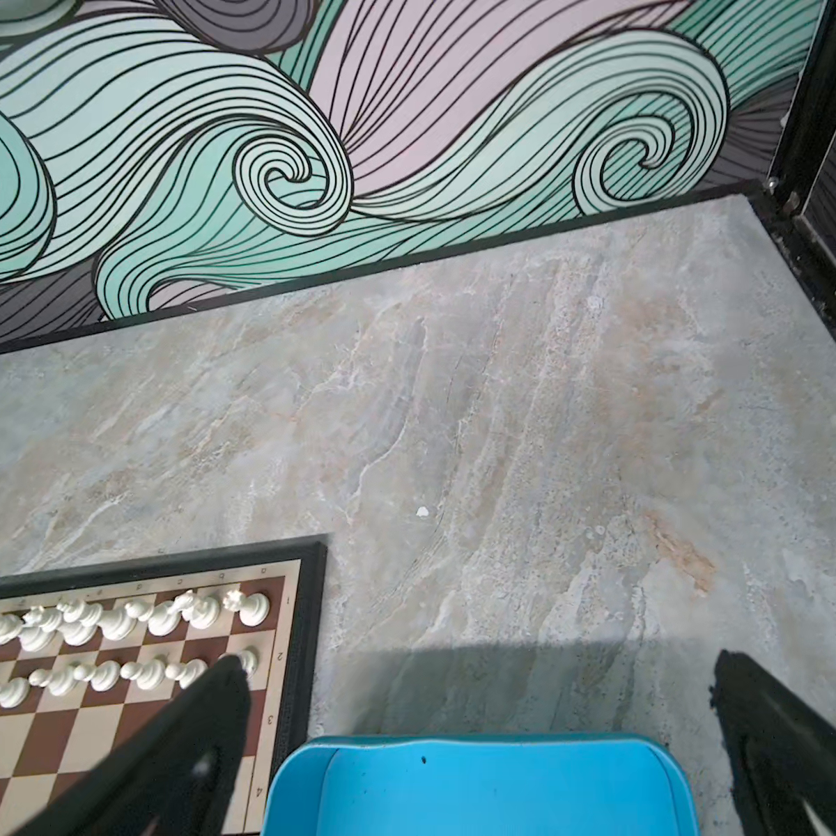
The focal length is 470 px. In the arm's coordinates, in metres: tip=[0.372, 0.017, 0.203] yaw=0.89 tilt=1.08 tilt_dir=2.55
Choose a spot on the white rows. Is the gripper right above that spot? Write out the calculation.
White rows: at (78, 632)
Spot straight below the gripper: (534, 728)
Error right in the picture ≈ -0.296 m
Error up in the picture ≈ 0.052 m
Picture right, in the arm's axes = (cos(yaw), sin(yaw)) = (cos(0.89), sin(0.89)) = (0.629, 0.777)
Picture up, in the arm's axes = (-sin(yaw), cos(yaw)) = (-0.777, 0.629)
Move = error right · picture right + error up · picture up = -0.296 · (0.629, 0.777) + 0.052 · (-0.777, 0.629) = (-0.227, -0.197) m
New position = tip + move = (0.372, 0.017) + (-0.227, -0.197) = (0.145, -0.180) m
Distance to move = √((-0.227)² + (-0.197)²) = 0.301 m
Lined up (within 0.02 m)? 0.301 ≥ 0.02, so no
